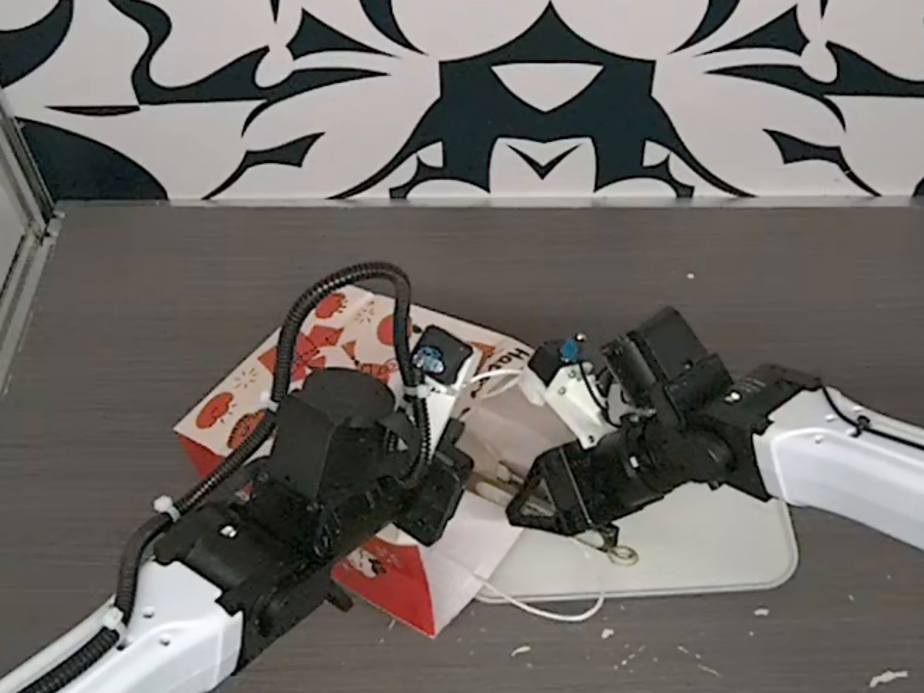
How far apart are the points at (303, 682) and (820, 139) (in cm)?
80.9
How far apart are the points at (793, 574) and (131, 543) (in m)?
0.585
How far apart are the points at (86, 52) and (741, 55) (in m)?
0.686
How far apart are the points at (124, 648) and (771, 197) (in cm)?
96.1
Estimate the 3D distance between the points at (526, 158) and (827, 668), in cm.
63.5
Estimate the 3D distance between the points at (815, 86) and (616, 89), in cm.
21.8
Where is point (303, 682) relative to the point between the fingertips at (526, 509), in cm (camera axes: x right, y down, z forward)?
-18.6, 14.6, 1.0
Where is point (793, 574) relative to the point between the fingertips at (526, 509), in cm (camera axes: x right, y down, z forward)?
23.5, 6.6, 5.2
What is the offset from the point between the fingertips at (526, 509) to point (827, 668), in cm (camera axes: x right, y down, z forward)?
25.0, 13.4, 0.8
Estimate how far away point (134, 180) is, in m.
1.237
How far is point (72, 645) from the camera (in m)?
0.505
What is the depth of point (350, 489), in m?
0.632
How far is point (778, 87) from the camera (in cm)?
117.5
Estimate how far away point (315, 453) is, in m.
0.600
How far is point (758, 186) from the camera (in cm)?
127.1
